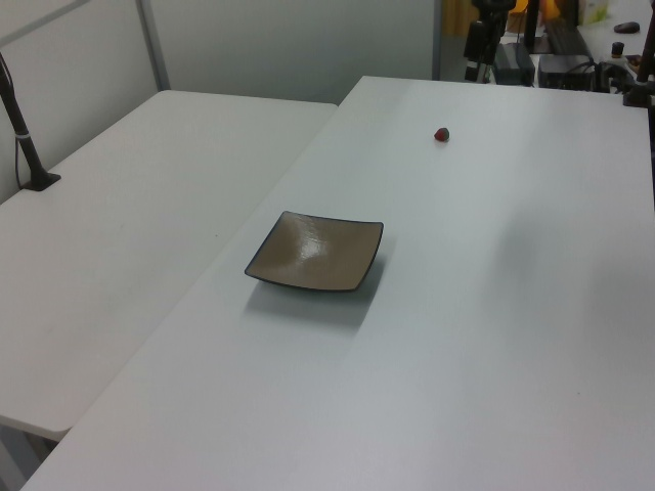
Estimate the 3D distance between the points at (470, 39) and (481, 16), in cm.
4.4
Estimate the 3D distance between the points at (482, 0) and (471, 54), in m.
0.086
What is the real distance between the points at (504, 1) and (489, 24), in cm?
4.0
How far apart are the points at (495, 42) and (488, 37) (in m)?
0.085
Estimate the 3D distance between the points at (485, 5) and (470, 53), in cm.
7.8
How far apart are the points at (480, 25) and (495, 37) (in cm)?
11.1
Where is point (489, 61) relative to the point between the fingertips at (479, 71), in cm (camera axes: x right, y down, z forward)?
2.5, -2.4, 2.7
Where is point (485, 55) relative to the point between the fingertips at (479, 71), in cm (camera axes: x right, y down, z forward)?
1.7, -3.5, 2.4
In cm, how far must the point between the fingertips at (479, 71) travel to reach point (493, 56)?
4.7
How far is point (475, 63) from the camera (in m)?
1.060
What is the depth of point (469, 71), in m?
1.072
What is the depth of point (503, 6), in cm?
101.7
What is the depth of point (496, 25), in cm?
104.7
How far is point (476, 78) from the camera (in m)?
1.080
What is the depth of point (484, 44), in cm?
105.0
